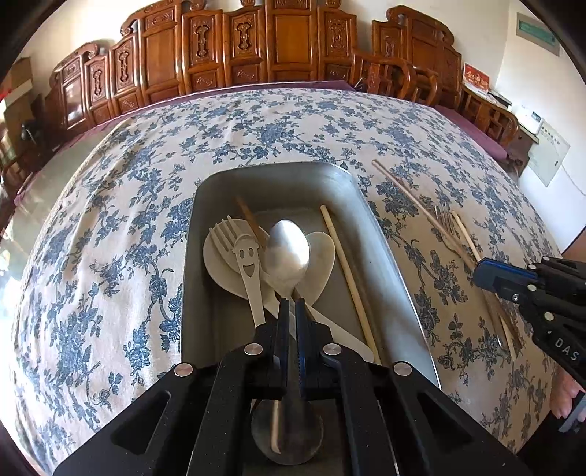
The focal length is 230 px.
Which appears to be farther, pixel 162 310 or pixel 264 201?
pixel 264 201

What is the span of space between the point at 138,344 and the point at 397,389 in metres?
0.175

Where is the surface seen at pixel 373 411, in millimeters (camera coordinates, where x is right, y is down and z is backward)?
(22, 44, -47)

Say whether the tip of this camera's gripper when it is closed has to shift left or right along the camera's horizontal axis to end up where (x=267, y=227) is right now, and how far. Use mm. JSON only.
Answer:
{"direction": "left", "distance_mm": 22}

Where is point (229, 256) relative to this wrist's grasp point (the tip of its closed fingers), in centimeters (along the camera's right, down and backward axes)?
(-4.4, -3.0, -2.5)

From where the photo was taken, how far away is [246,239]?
16.4cm

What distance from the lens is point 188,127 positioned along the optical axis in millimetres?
344

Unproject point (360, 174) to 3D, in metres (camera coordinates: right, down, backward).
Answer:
(0.083, -0.093, -0.259)

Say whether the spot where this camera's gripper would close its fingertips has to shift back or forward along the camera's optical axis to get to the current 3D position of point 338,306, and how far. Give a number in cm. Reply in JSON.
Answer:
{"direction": "forward", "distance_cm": 3.0}

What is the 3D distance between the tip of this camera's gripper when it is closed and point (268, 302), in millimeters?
23

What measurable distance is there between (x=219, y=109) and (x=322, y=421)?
522 mm

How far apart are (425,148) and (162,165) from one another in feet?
1.433

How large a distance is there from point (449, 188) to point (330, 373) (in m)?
0.319

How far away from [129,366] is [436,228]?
1.053ft

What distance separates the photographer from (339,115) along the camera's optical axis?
0.376 m

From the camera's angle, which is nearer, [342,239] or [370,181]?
[342,239]

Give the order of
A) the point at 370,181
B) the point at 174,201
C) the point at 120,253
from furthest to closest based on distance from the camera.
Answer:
the point at 370,181, the point at 174,201, the point at 120,253

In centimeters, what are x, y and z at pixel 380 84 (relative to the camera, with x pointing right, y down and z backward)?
(37.0, -69.2, -70.8)

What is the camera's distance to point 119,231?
19.9 cm

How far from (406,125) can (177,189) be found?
1.485 feet

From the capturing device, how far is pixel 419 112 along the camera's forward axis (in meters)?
0.470

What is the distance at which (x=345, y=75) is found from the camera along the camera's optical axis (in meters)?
0.935

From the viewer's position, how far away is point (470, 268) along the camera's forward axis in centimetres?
18.3

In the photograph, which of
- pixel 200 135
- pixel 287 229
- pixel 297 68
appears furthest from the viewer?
pixel 297 68

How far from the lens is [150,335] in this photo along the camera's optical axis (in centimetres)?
13.9

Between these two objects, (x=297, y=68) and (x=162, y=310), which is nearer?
(x=162, y=310)

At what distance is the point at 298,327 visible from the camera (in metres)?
0.095
